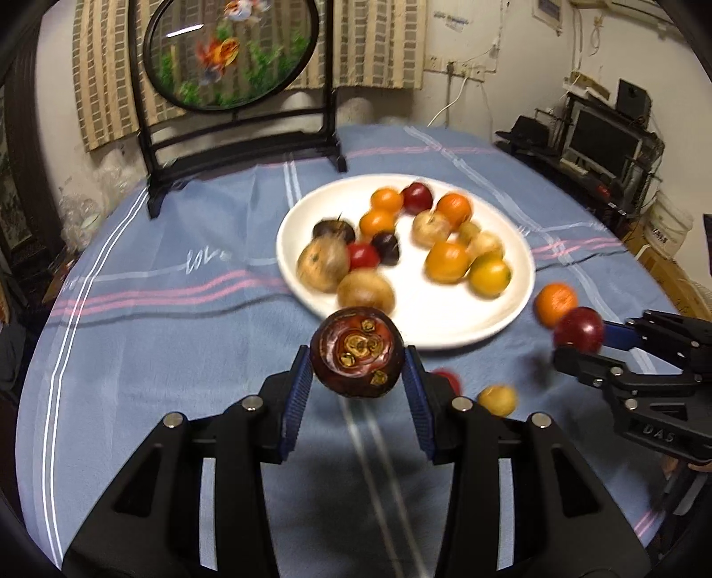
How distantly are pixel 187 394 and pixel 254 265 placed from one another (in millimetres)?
145

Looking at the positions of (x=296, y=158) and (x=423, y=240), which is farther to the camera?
(x=296, y=158)

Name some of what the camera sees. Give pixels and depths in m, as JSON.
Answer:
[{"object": "mangosteen", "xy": [357, 351], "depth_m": 0.107}, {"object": "tabletop", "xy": [178, 356], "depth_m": 0.186}, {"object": "plate", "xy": [445, 320], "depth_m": 0.219}]

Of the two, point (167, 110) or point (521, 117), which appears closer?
point (167, 110)

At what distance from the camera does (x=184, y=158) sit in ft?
1.265

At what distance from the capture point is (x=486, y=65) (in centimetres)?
89.8

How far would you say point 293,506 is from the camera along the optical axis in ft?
0.391

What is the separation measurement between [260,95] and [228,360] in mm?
417

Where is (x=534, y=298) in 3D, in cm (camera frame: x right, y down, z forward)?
(18.4, 1.7, 23.9)

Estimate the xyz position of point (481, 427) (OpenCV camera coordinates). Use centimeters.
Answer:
(3.6, 4.1, 6.4)

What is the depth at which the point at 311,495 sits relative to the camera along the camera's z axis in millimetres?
126

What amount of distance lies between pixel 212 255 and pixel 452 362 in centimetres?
24.5

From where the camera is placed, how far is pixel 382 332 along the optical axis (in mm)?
112

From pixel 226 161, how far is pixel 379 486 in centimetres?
50.5

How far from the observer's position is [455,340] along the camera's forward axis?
0.172 meters

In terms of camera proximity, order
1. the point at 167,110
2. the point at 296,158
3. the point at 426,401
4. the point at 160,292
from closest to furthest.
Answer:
the point at 426,401
the point at 160,292
the point at 296,158
the point at 167,110

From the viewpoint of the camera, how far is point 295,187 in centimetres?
39.7

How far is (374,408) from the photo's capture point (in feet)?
0.556
